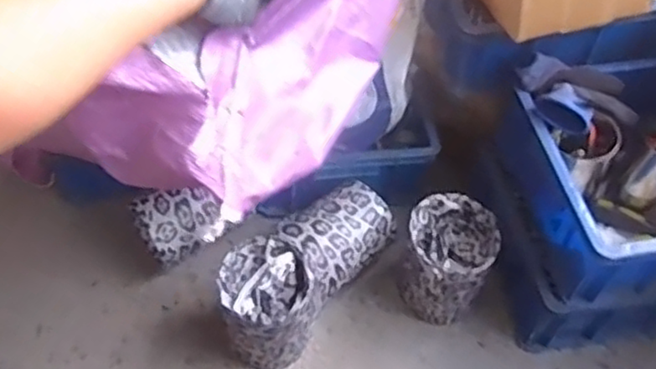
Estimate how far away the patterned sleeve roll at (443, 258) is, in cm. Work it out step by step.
Endpoints: (447, 192), (447, 325)
Actual span ≈ 19.2 cm
Span in pixels = 325 - 192 = 133 px
Focal length ≈ 660 px
Depth = focal length × actual span / span in pixels = 660 × 19.2 / 133 = 95.3 cm
